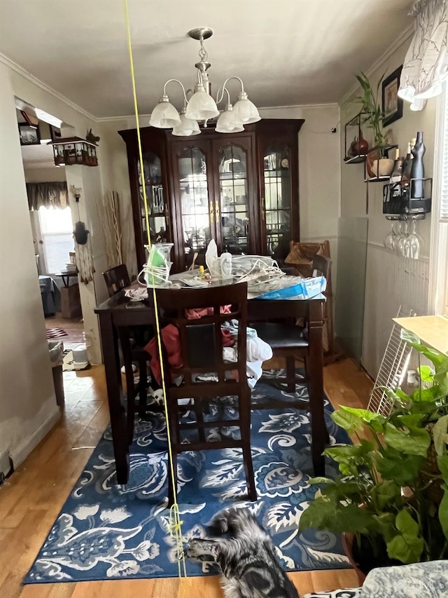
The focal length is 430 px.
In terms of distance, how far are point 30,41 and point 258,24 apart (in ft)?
3.77

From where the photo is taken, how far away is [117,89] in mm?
3053

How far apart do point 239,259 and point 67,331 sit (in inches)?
134

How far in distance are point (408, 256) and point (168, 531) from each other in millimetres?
1831

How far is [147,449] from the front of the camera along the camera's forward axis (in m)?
2.44

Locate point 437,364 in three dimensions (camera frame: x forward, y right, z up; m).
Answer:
(1.14, 0.56, -0.17)

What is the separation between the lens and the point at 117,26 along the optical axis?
2.04 m

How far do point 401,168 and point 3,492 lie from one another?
259cm

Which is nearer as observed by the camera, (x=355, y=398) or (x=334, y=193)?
(x=355, y=398)

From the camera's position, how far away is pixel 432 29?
5.90 ft

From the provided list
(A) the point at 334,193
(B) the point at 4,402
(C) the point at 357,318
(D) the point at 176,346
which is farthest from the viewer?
(A) the point at 334,193

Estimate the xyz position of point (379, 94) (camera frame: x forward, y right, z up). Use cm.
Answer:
(279, 100, 132)

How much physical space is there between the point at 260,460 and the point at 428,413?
134cm

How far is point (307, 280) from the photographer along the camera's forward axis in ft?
6.70

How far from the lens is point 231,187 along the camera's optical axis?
3.83 metres

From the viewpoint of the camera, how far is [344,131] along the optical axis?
3758 mm

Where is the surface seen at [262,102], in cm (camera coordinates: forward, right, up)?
(370, 33, 168)

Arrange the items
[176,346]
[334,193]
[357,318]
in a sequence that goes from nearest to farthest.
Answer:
[176,346] < [357,318] < [334,193]

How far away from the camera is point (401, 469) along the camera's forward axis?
1026 mm

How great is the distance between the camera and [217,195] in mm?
3801

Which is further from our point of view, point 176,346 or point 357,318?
point 357,318

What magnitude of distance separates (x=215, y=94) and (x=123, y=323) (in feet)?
7.53
